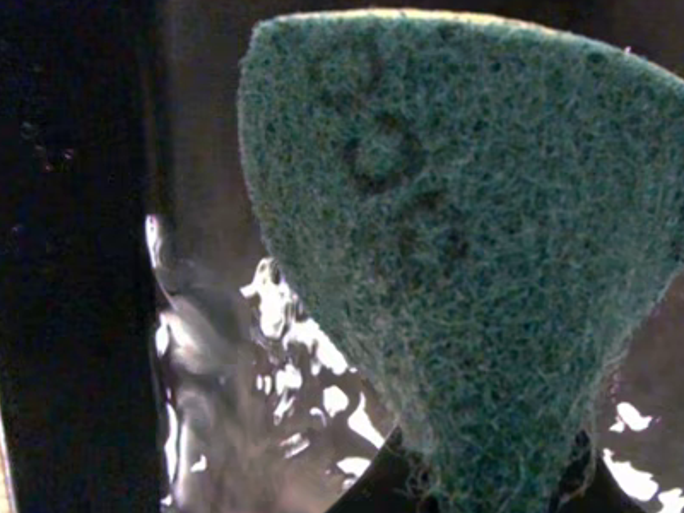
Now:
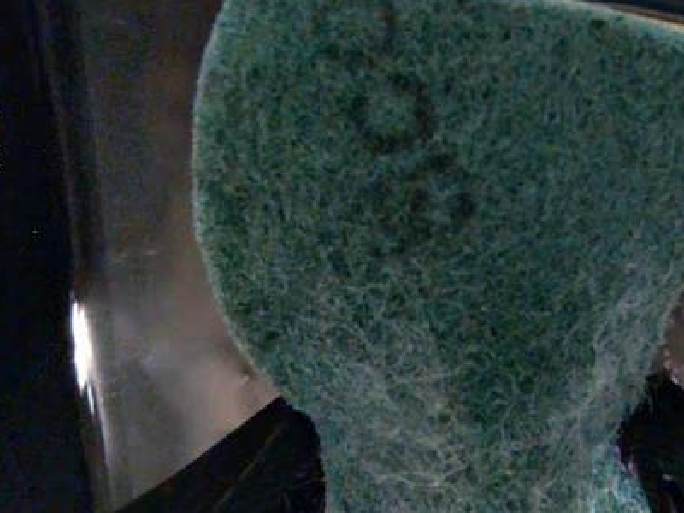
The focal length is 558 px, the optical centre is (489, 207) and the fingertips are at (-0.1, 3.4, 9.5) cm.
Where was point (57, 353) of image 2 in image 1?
[145, 372]
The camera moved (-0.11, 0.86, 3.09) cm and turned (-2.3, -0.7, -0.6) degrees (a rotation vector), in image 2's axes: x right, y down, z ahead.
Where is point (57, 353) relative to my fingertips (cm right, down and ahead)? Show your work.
Match in image 1: (145, 372)
Lens distortion: small
Without the rotation = (145, 372) rotated by (2.3, 0.7, 0.6) degrees = (156, 343)
Parallax in x = 156 - 57 = 99 px
Pixels from centre = 156 - 489 = -333 px
Depth = (focal length * move right - pixels from centre * move ahead) / parallax = (558 * (-0.11) - (-333) * 3.09) / 99 = (-61.38 - (-1028.97)) / 99 = 967.59 / 99 = 9.8 cm
Right of the camera = (x - centre x) * depth / focal length = (57 - 489) * 9.8 / 558 = -7.6 cm
Down from the camera = (y - centre y) * depth / focal length = (353 - 207) * 9.8 / 558 = 2.6 cm
Offset = (right, down, depth) - fingertips = (-7.6, 2.6, 9.8) - (-0.1, 3.4, 9.5) = (-7.5, -0.8, 0.3) cm
Between the fingers? no
